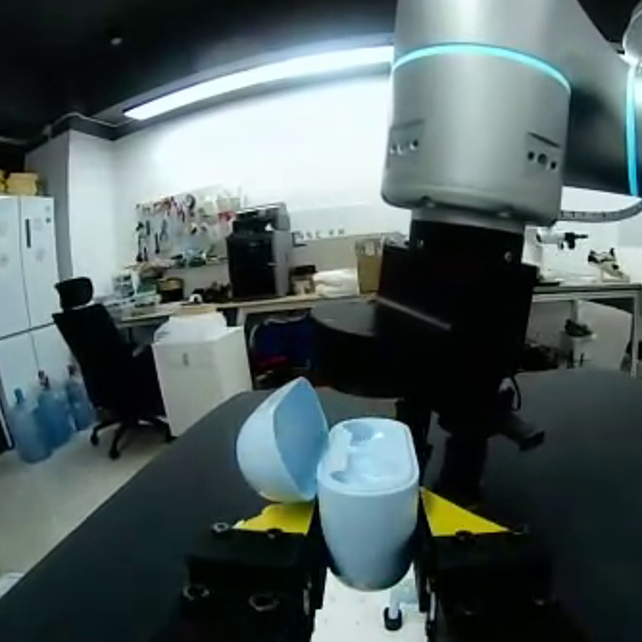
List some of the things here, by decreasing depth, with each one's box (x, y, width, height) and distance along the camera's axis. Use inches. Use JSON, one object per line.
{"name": "blue water bottle", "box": [65, 365, 29, 66], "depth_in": 94.2}
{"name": "blue water bottle", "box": [37, 371, 36, 79], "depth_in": 82.5}
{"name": "black office chair", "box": [54, 279, 117, 180], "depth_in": 81.4}
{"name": "white storage bin", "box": [152, 315, 100, 121], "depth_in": 81.2}

